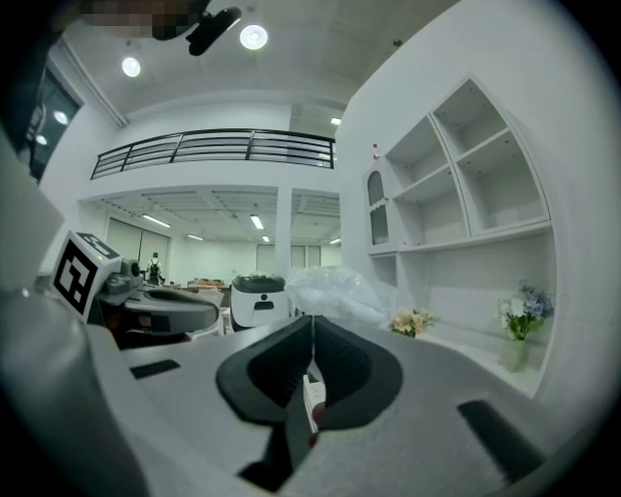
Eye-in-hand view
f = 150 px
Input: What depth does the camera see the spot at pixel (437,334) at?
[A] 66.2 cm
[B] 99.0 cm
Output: [A] 66.2 cm
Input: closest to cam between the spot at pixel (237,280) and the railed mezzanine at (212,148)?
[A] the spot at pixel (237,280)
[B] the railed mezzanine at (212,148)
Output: [A] the spot at pixel (237,280)
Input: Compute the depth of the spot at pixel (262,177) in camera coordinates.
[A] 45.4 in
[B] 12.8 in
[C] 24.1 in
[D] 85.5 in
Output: [D] 85.5 in
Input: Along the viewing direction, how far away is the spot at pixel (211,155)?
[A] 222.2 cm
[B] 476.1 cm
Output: [A] 222.2 cm
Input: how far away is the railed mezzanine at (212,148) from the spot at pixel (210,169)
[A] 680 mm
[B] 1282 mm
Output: [A] 680 mm
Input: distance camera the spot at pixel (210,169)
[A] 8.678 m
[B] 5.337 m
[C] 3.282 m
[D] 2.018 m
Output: [D] 2.018 m
